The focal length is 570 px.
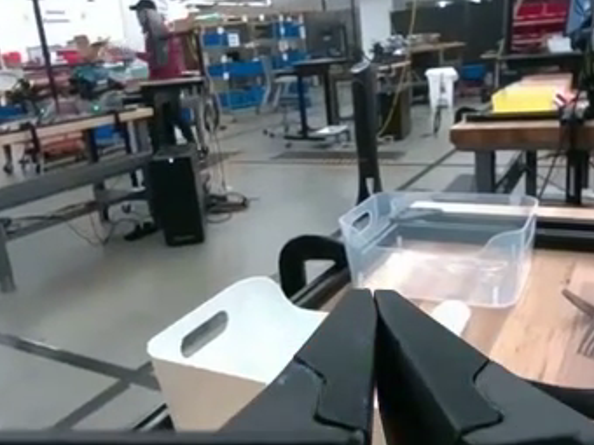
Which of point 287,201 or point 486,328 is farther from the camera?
point 287,201

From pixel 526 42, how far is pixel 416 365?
11.188 feet

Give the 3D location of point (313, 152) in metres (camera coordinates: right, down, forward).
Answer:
(0.179, -0.720, 5.835)

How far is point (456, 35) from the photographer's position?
5449 mm

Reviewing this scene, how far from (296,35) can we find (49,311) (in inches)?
157.74

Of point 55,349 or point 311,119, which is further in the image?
point 311,119

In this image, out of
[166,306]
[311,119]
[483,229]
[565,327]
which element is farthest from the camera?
[311,119]

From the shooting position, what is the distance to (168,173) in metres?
3.726

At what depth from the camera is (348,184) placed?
15.359 ft

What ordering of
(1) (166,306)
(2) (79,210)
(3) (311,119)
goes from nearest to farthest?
(1) (166,306) → (2) (79,210) → (3) (311,119)

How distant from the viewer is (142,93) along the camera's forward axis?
410.0 cm

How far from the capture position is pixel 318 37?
5745 millimetres

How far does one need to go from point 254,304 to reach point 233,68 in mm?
5782

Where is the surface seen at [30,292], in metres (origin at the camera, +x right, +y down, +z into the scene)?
(-1.464, 0.385, 3.189)

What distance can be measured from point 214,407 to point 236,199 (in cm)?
396.7

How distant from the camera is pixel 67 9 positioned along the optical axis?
5395 mm

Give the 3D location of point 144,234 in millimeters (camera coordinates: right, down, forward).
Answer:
(-1057, 84, 3997)

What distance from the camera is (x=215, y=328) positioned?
459mm

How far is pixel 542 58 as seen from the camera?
2593 millimetres

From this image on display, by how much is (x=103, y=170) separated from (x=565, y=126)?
9.659 ft

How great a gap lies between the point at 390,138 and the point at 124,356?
390.7 cm

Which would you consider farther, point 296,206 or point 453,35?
point 453,35

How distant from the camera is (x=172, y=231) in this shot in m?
3.785
